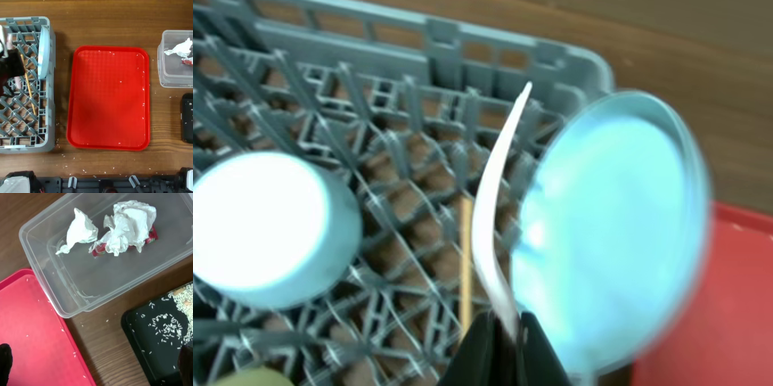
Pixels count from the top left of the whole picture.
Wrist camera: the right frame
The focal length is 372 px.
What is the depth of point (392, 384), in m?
0.30
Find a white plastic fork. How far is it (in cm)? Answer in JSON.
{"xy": [485, 222], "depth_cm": 10.3}
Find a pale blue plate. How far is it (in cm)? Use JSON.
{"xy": [611, 232], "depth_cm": 25.3}
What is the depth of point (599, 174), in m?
0.28
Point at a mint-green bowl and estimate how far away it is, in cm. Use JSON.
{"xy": [264, 226], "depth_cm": 24.6}
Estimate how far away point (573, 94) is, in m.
0.35
